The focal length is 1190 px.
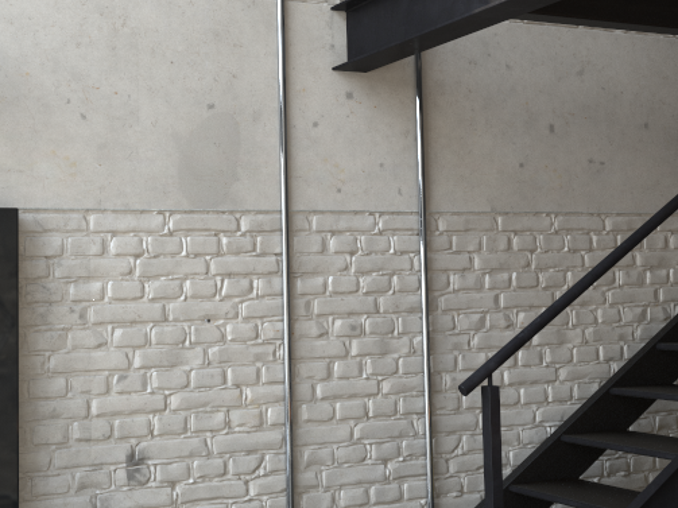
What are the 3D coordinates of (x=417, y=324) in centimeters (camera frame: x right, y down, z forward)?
(30, 27, 458)

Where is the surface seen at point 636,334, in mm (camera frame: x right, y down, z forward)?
(1267, 343, 5047)

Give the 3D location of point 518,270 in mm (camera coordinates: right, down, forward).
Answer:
(724, 65, 4800)

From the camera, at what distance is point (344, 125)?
4470mm

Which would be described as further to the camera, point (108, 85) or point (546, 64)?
point (546, 64)

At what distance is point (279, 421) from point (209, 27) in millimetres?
1430

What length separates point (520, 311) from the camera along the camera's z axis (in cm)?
480

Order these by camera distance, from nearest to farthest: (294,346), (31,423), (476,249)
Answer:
(31,423), (294,346), (476,249)

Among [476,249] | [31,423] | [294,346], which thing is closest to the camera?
[31,423]

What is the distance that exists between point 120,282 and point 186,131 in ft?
1.89

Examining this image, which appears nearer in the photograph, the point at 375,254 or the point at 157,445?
the point at 157,445

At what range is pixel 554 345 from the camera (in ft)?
16.0

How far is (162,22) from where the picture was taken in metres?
4.18

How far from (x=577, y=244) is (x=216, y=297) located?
1589 millimetres

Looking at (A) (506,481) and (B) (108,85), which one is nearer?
(B) (108,85)

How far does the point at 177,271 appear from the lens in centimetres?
418

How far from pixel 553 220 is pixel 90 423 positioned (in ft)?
6.65

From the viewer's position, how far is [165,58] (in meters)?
4.18

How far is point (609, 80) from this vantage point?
16.5 feet

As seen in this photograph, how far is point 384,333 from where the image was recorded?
4.52m

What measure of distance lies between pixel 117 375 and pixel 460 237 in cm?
144

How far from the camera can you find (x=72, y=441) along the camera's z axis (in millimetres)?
4008

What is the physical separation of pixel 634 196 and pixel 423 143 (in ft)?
3.50
